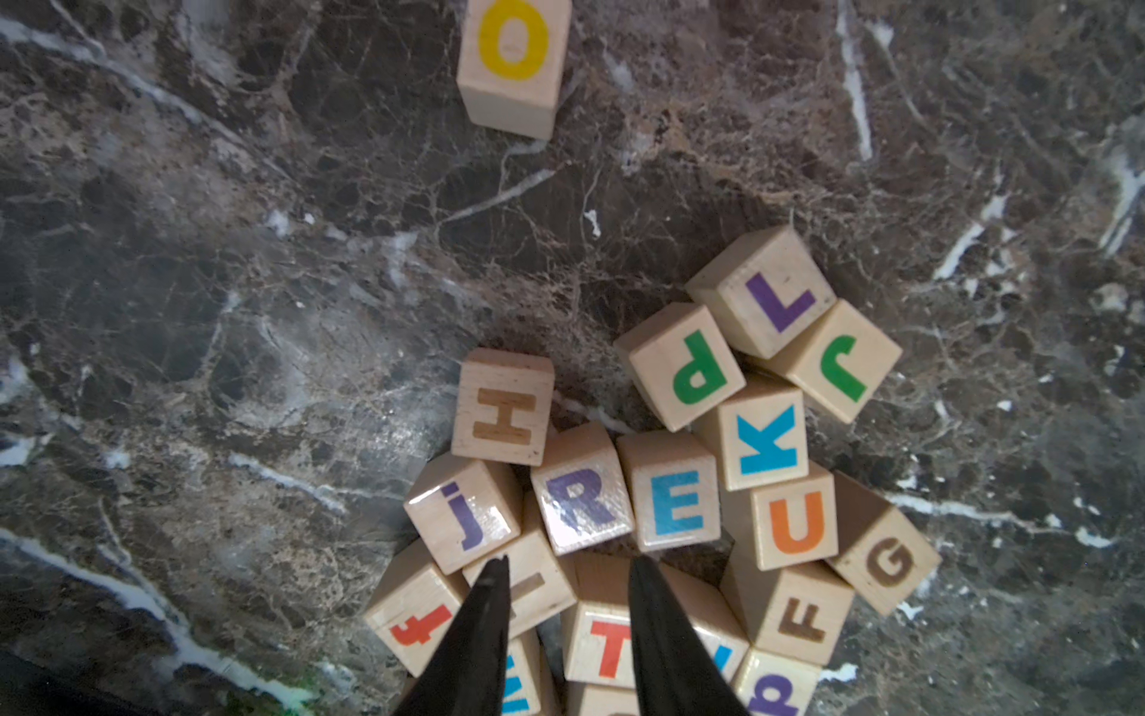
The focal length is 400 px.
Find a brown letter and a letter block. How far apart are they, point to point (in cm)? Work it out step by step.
Brown letter: at (900, 558), depth ≈ 14.3 cm
Letter block: at (677, 359), depth ≈ 12.9 cm
Difference across the image ≈ 10.8 cm
Depth difference = 14.3 - 12.9 = 1.4 cm
Total distance = √(difference across the image² + depth difference²) = √(10.8² + 1.4²) = 10.9 cm
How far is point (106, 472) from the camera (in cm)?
15.2
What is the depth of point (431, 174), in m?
0.146
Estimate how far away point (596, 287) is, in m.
0.154
